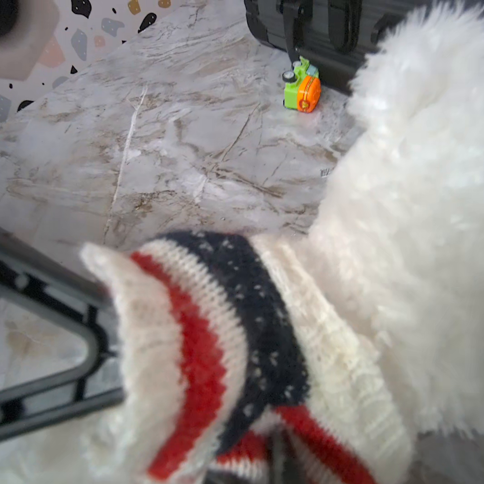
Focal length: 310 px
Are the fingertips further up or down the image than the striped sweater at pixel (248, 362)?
down
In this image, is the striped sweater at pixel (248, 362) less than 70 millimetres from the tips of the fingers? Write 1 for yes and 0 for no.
1
